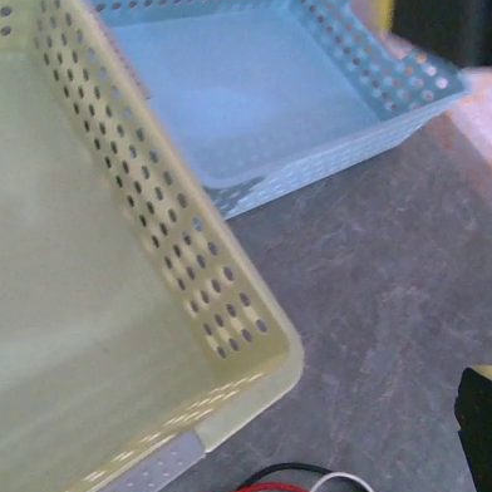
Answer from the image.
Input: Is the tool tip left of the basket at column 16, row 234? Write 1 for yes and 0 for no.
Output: 0
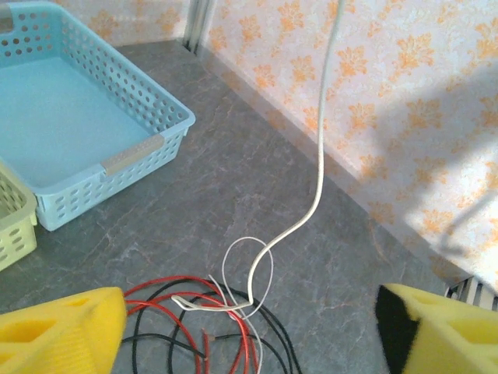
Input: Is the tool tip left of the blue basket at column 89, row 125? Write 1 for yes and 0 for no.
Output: 0
